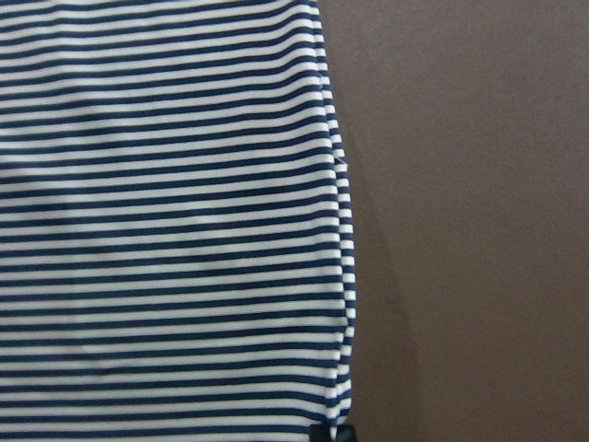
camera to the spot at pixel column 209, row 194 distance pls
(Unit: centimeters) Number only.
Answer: 18.1
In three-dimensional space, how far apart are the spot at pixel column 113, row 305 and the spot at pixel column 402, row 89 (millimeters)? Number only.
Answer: 152
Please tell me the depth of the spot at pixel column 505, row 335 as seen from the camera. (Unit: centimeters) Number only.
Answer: 17.1
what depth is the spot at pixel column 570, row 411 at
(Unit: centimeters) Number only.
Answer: 16.8
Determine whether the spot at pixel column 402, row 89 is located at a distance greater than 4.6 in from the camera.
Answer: Yes.
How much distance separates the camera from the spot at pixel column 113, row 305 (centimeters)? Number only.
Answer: 17.8
